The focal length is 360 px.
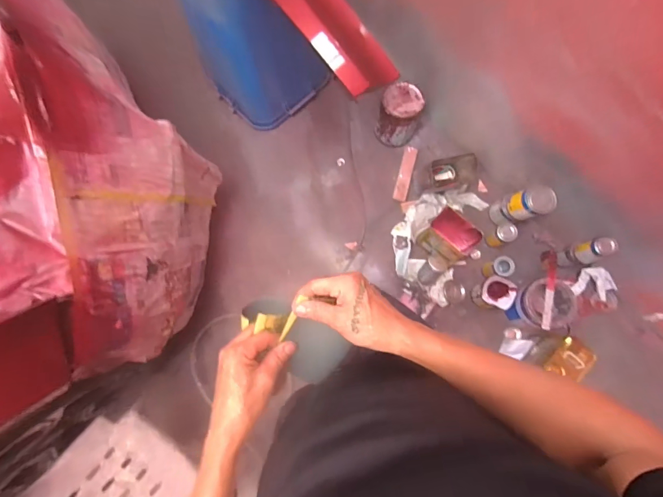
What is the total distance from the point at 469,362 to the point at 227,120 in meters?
1.365

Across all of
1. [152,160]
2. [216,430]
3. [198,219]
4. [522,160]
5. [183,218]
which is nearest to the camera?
[216,430]

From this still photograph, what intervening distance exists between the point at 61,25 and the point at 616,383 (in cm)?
212.3

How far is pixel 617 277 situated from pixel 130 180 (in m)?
1.568

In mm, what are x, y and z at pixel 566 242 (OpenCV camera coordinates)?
(887, -24, 1375)

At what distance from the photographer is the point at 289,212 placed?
56.93 inches

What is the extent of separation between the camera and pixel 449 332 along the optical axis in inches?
56.47

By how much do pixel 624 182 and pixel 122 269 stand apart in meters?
1.354

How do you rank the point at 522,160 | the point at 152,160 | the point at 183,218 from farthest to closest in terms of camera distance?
the point at 522,160, the point at 183,218, the point at 152,160

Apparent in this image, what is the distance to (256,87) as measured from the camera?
129.7 cm

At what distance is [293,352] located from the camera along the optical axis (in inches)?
18.79

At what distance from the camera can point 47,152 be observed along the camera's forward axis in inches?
26.30

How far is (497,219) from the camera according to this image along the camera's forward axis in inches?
56.40

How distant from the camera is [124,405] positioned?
1.163m

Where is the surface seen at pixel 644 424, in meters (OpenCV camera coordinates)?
(0.280, 0.158, 0.327)

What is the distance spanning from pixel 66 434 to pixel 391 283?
45.20 inches

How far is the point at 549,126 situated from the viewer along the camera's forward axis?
45.81 inches

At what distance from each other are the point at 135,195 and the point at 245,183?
629mm

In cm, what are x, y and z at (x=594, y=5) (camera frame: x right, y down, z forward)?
(63.3, -58.5, 87.7)

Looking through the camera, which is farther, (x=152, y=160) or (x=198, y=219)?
(x=198, y=219)

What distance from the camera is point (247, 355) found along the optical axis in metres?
0.434

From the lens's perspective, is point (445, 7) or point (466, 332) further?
point (466, 332)

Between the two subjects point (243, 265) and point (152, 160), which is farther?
point (243, 265)
